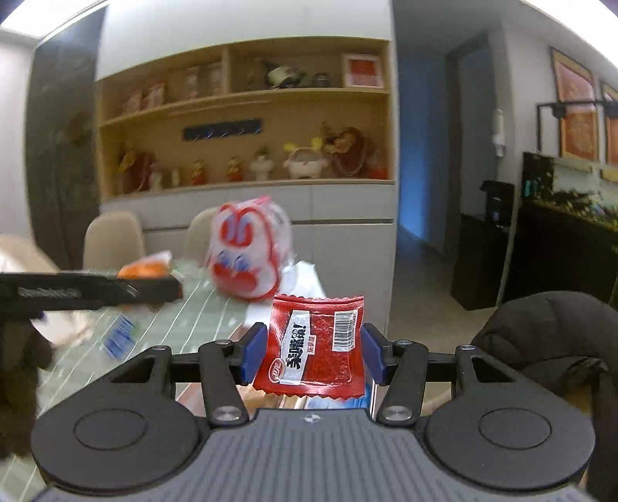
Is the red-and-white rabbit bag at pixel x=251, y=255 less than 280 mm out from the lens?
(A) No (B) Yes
(A) No
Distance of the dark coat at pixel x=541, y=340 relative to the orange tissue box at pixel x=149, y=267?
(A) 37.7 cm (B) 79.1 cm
(B) 79.1 cm
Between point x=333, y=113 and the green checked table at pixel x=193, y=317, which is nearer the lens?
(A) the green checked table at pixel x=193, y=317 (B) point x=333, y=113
(A) the green checked table at pixel x=193, y=317
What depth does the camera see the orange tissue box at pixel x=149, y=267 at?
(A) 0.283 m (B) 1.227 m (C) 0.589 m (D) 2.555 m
(C) 0.589 m
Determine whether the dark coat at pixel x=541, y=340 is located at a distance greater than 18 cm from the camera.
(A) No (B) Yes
(B) Yes
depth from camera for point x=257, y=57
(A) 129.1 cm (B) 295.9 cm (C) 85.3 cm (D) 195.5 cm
(A) 129.1 cm
